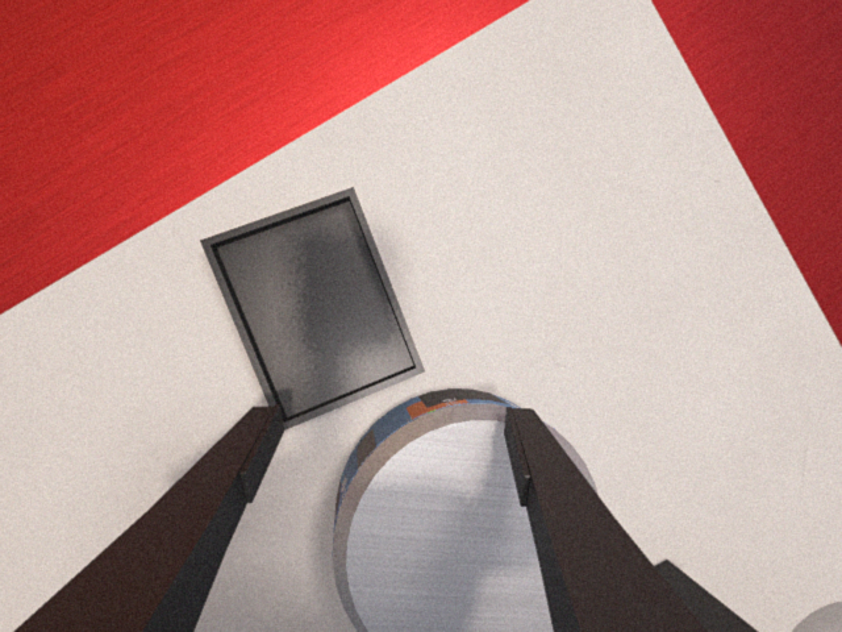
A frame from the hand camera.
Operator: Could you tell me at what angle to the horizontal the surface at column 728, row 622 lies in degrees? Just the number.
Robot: 90
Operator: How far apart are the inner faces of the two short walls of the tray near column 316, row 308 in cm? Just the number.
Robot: 6
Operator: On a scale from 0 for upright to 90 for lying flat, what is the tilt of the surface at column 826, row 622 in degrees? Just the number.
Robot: 7
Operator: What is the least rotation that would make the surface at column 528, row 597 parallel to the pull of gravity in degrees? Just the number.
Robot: 90
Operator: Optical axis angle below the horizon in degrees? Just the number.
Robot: 81
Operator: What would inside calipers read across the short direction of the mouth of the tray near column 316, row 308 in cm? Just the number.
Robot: 5
